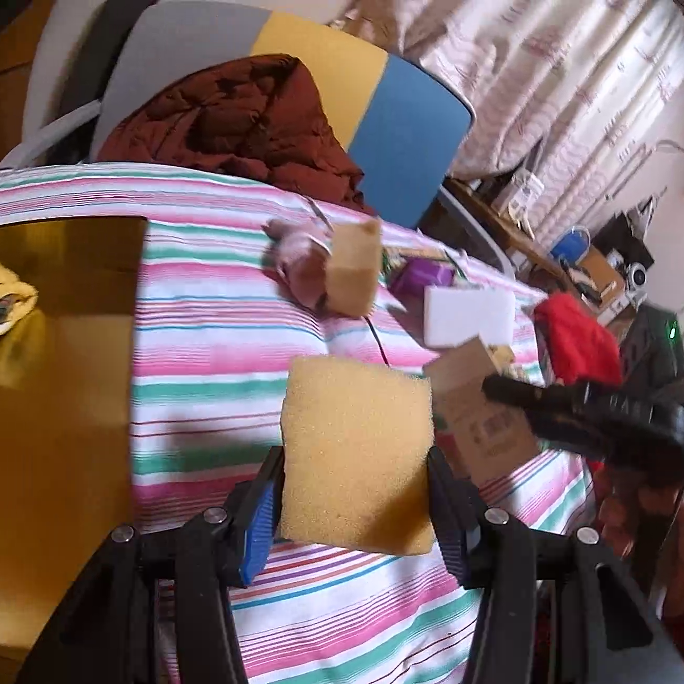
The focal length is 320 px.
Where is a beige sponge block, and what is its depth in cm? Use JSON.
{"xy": [356, 423], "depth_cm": 11.2}
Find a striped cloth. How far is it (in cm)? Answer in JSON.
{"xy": [219, 331], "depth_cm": 21.1}
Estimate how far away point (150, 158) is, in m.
0.496
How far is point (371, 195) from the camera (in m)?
0.927
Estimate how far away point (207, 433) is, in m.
0.166
